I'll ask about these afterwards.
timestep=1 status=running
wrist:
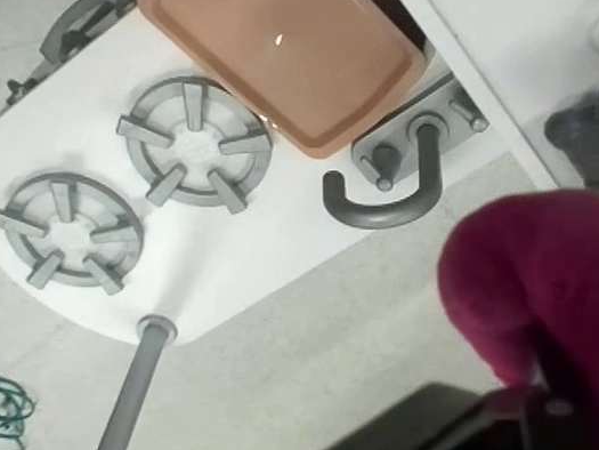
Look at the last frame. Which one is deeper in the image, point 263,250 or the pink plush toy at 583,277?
Point 263,250
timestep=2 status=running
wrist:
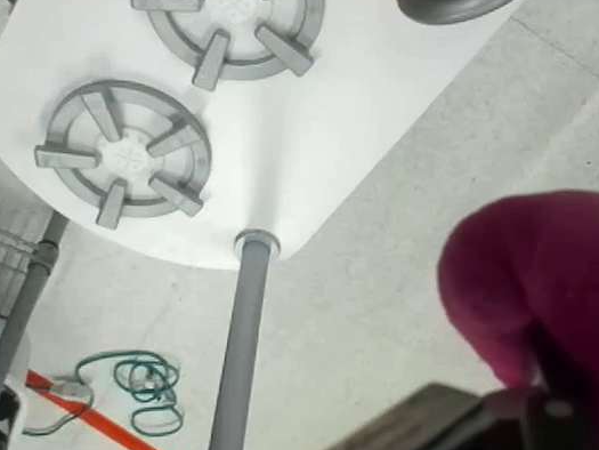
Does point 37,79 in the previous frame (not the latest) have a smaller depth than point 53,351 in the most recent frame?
Yes
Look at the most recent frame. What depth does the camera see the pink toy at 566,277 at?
About 13.9 centimetres
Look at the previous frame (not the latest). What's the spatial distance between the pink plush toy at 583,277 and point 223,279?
About 77.5 centimetres
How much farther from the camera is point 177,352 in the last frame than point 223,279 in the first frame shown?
69.6 centimetres
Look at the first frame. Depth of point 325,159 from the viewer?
About 81.3 centimetres
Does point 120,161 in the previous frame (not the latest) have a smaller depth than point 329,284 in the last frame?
Yes
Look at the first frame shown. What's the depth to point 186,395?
About 168.0 centimetres
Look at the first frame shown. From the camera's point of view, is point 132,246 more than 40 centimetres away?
Yes
